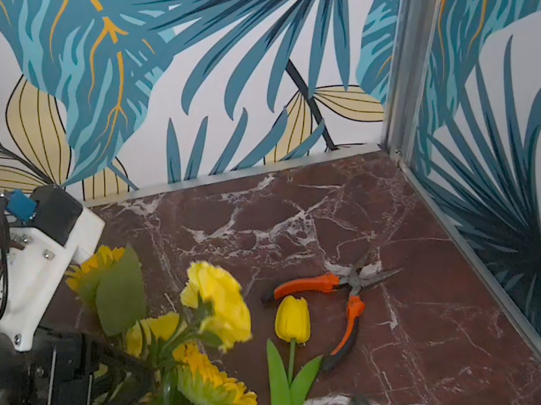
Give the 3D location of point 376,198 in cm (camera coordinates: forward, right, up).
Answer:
(68.3, 14.0, 0.8)

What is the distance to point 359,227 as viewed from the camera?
0.646 m

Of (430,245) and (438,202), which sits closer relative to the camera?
(430,245)

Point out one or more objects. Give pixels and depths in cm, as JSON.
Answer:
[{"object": "tulip", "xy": [292, 319], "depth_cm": 51.2}]

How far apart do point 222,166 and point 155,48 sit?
0.221 m

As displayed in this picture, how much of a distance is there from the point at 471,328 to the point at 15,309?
0.468 meters

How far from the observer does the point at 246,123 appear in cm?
70.4

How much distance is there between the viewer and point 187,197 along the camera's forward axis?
68.5cm

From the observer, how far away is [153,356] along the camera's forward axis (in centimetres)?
45.2

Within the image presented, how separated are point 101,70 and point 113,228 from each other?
0.214m

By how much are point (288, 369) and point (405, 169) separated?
354 mm

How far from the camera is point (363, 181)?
70.6 centimetres

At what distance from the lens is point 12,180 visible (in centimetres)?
64.7

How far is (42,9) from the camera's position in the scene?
0.514 meters

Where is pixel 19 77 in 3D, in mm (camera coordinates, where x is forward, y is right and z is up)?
(555, -343, 160)

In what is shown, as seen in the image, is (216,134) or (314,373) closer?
(314,373)

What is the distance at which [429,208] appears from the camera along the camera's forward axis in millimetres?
672

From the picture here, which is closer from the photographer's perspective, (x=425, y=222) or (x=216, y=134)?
(x=425, y=222)
